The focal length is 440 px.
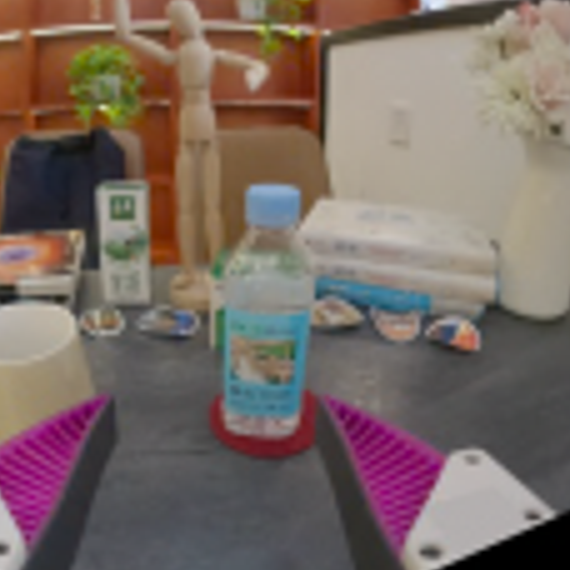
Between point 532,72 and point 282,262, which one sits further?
point 532,72

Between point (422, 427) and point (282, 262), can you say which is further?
point (422, 427)

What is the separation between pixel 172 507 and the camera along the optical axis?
0.767ft

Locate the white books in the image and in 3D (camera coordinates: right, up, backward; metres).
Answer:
(397, 257), at (0.124, 0.027, -0.469)

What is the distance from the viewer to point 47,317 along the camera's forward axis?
267mm

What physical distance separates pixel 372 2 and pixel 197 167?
2.50 m

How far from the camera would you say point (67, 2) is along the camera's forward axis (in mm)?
1751

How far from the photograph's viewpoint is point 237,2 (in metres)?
1.98

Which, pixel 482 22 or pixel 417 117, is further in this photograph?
pixel 417 117

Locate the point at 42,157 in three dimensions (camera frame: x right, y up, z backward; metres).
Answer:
(-0.567, 0.293, -0.885)

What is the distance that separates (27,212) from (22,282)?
0.60 meters

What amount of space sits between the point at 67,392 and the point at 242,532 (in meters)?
0.13

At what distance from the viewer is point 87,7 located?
1801mm

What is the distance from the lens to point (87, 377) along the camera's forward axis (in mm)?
260

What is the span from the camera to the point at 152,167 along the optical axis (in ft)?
7.51

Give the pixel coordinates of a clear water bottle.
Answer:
(262,327)

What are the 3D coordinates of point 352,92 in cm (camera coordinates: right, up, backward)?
(20.9, 53.8, -115.5)

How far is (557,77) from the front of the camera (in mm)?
344

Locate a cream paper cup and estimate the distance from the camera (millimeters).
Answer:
(22, 367), 211 millimeters

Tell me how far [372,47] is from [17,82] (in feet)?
6.42
